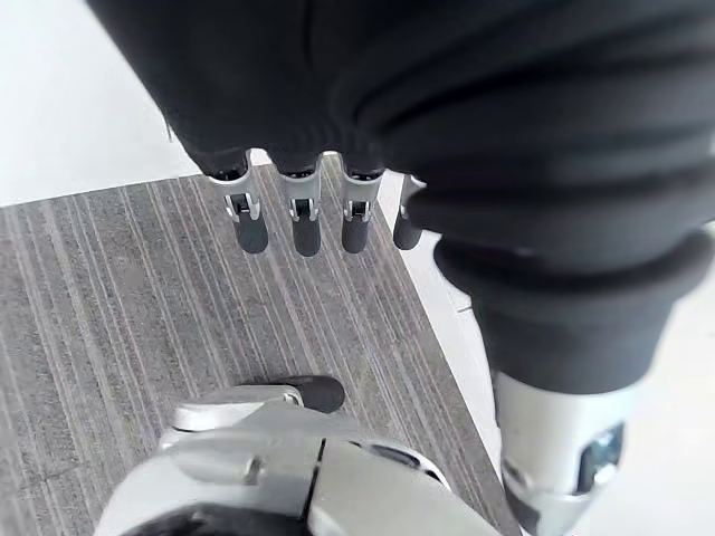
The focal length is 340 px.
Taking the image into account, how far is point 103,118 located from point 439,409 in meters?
0.728

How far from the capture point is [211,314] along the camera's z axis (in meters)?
0.593

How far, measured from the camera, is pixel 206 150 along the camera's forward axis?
0.093 meters

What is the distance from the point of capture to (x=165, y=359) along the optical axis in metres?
0.548

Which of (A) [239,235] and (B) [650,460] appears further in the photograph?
(B) [650,460]

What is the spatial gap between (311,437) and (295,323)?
1.677ft

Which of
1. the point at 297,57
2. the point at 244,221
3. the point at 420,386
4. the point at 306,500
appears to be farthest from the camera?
the point at 420,386

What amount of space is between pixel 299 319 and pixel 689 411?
562 mm

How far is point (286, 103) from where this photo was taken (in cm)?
7.1

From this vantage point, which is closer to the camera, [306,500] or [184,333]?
[306,500]

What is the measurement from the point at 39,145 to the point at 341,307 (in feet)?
1.656

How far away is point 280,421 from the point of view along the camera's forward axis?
23.2 cm

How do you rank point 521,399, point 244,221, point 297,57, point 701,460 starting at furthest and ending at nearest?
1. point 701,460
2. point 244,221
3. point 521,399
4. point 297,57

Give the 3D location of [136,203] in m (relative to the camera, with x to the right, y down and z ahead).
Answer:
(-0.399, -0.125, 0.588)

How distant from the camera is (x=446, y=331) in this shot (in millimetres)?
708

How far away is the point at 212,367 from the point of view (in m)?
0.570

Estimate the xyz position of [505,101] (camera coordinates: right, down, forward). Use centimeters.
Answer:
(2.1, -2.6, 5.1)

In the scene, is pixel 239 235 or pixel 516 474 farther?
pixel 239 235

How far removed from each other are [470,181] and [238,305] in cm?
61.2

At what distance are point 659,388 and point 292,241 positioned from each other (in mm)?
602

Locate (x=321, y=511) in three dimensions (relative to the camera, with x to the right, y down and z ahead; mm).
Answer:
(-15, 78, 111)

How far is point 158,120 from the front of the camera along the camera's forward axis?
48.4 cm

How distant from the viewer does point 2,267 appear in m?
0.495
